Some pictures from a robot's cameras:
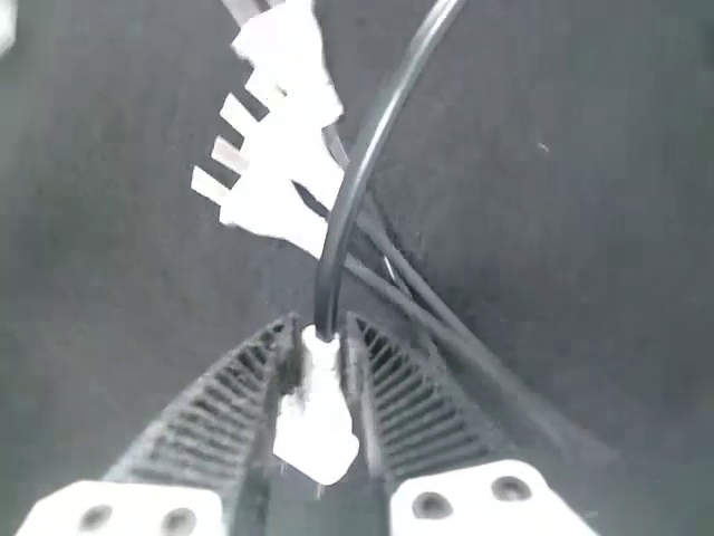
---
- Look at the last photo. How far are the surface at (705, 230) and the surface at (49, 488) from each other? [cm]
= 25.0
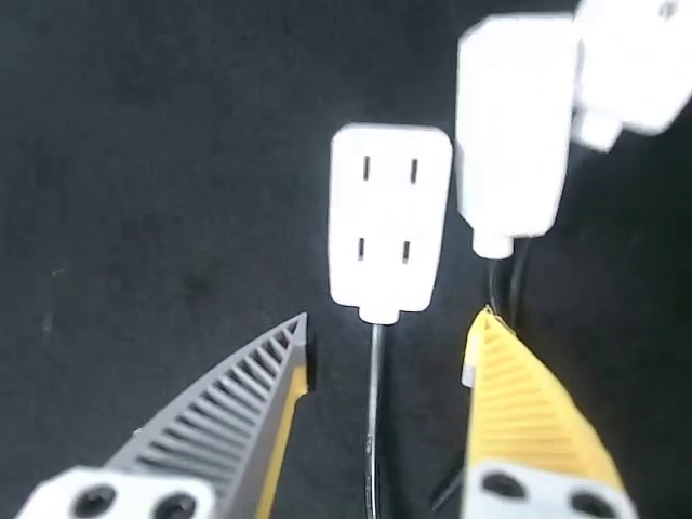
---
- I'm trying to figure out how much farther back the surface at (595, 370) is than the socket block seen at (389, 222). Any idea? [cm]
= 3.4
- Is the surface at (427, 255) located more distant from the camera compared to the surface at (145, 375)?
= no
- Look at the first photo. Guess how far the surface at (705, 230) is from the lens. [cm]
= 17.7
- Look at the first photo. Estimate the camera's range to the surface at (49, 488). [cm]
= 18.3
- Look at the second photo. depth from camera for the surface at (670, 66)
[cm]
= 11.3
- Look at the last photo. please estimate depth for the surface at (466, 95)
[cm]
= 12.0
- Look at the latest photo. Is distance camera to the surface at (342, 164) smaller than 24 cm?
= yes
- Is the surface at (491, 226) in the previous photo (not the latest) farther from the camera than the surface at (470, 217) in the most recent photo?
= yes
